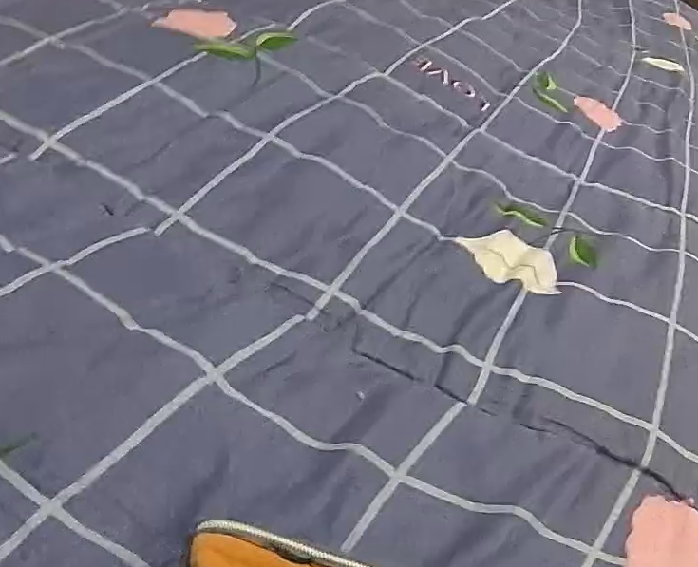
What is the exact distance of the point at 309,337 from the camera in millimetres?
234

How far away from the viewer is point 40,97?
29.0 cm

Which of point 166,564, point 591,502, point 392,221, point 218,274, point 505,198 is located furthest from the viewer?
point 505,198

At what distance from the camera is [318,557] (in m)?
0.155

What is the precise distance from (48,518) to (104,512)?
15mm

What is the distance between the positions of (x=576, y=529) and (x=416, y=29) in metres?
0.394

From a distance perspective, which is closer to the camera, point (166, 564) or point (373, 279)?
point (166, 564)

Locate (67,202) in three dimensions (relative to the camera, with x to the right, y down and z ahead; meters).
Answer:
(-0.101, -0.032, 0.244)

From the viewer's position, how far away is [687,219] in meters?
0.382

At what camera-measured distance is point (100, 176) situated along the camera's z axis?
0.856 feet

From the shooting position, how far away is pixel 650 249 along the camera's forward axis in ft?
1.121

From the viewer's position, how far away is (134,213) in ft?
0.826

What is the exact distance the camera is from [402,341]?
0.810 feet

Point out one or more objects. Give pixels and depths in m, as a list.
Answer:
- quilt (98, 252): 0.230 m

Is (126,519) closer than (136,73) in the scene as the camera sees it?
Yes

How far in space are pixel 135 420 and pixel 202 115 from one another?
173 millimetres

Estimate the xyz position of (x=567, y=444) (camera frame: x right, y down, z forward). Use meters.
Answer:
(0.074, 0.050, 0.224)

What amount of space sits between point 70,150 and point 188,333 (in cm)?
10.7
